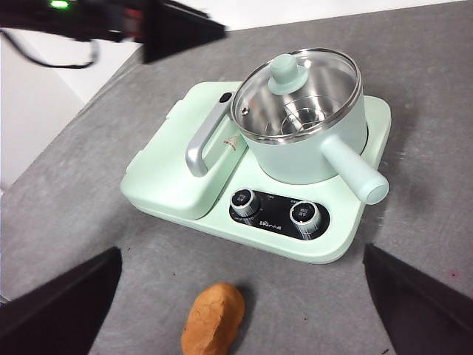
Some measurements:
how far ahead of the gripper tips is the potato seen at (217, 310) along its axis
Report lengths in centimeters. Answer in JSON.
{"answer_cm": 18.9}

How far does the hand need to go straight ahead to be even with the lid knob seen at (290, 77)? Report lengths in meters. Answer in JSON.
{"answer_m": 0.284}

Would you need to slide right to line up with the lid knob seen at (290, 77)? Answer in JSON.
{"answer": true}

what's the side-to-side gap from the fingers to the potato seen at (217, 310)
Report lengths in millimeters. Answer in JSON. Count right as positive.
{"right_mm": -28}

